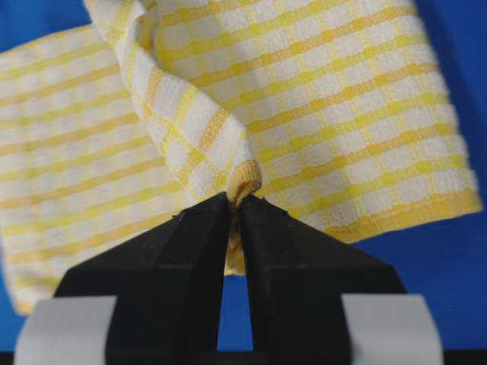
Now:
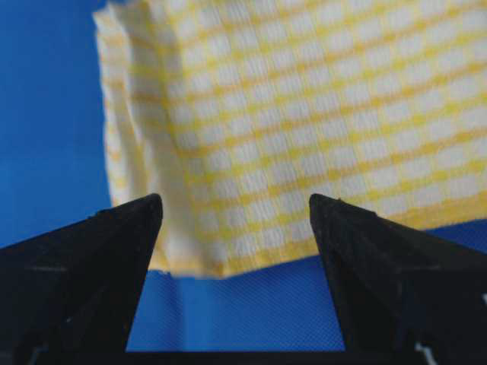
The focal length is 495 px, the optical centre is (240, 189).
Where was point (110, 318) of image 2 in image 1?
on the gripper
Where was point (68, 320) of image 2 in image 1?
on the gripper
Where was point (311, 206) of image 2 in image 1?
on the gripper
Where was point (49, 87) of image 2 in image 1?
out of view
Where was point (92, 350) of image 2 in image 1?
on the gripper
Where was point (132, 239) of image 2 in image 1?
on the gripper
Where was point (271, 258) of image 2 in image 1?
hidden
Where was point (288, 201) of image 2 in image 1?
hidden
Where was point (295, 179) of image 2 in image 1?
hidden
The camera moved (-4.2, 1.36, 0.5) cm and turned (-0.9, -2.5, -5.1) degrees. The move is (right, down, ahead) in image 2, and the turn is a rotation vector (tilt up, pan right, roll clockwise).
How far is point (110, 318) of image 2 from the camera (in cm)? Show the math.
Match in image 1: it moves with the camera, so can't triangulate
Depth by eye ≈ 11.9 cm
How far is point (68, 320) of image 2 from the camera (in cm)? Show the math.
Match in image 1: it moves with the camera, so can't triangulate
Depth by eye ≈ 8.6 cm
